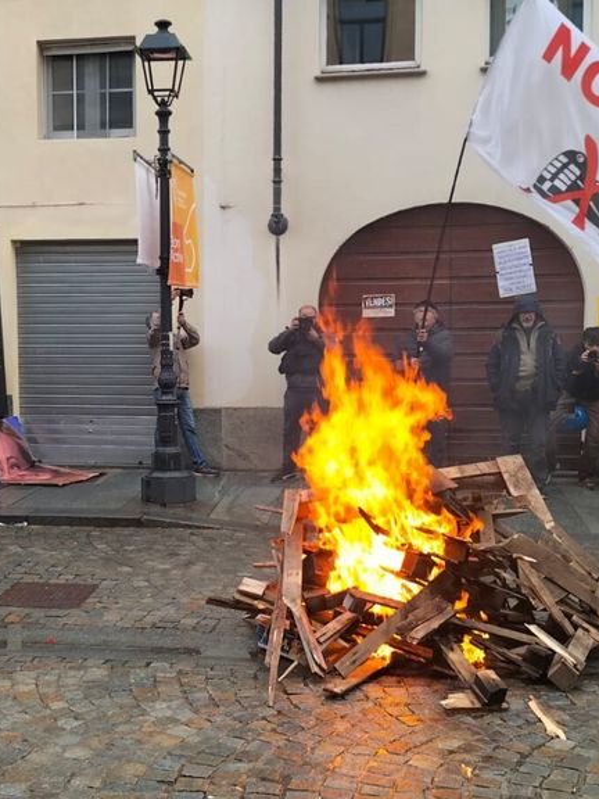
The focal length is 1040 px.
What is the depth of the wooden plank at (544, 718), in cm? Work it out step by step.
Edge pixels: (526, 698), (564, 741)
True span ≈ 26.9 cm
Apparent span = √((564 − 526)² + (741 − 698)²) = 57 px
Depth = focal length × true span / apparent span = 1040 × 26.9 / 57 = 490.8 cm
